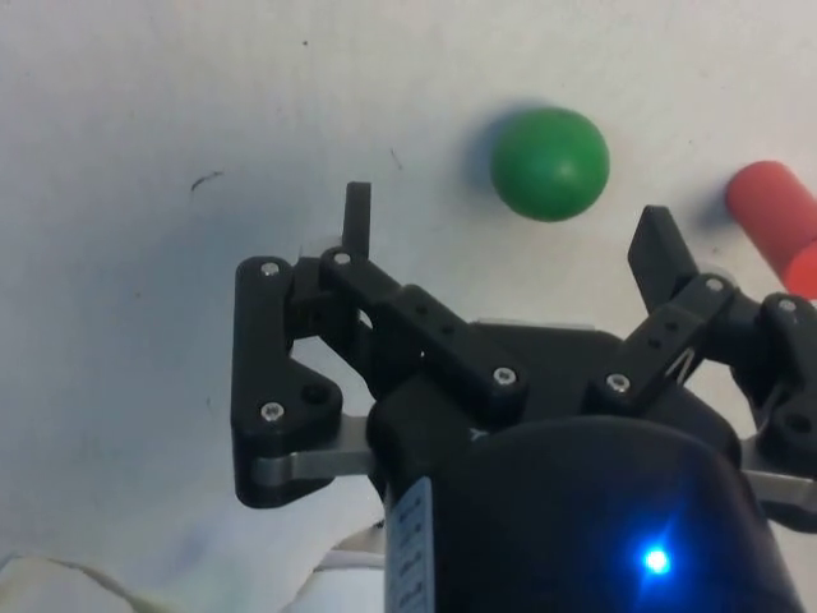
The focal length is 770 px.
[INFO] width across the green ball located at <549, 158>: 4.3 centimeters
